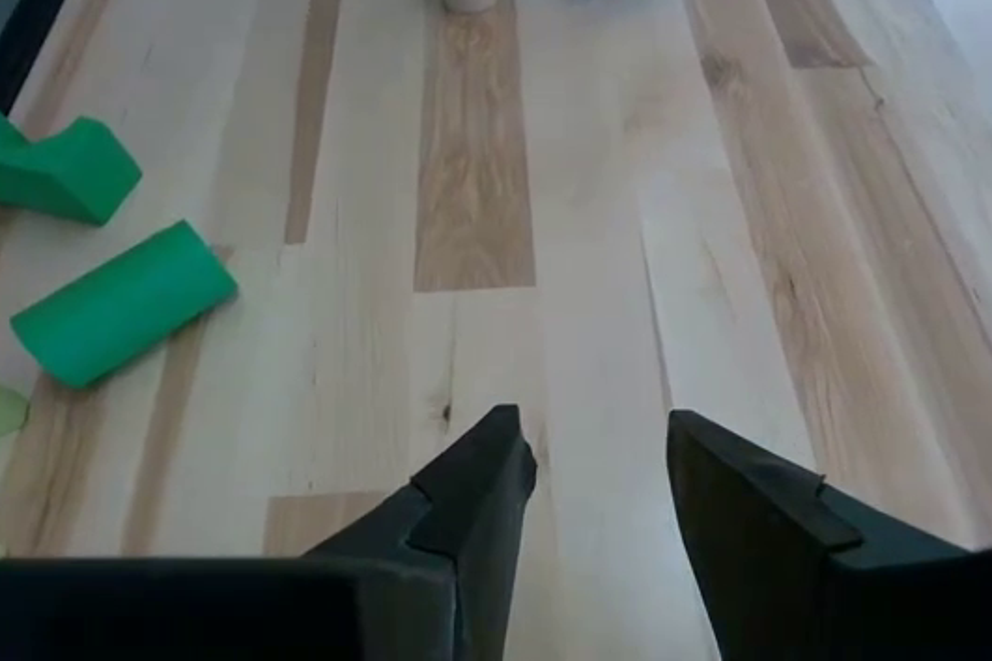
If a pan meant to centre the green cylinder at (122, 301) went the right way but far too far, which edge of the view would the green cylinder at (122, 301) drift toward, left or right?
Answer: right
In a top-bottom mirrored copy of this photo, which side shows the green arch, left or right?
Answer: left
